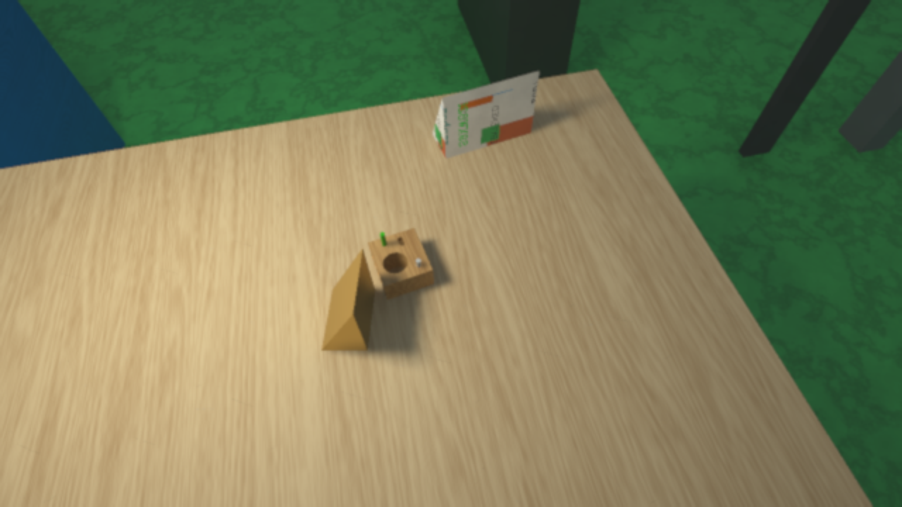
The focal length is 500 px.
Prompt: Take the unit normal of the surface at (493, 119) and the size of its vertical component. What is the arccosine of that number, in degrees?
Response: 90 deg

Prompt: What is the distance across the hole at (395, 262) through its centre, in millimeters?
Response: 34 mm

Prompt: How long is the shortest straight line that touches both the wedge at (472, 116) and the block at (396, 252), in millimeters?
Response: 174 mm

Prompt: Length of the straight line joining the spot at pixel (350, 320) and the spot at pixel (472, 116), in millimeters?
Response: 386 mm

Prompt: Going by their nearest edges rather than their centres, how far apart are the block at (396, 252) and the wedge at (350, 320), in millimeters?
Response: 10 mm

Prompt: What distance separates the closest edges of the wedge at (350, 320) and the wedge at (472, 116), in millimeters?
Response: 266 mm

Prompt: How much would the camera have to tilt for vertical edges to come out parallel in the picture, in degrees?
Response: 56 deg

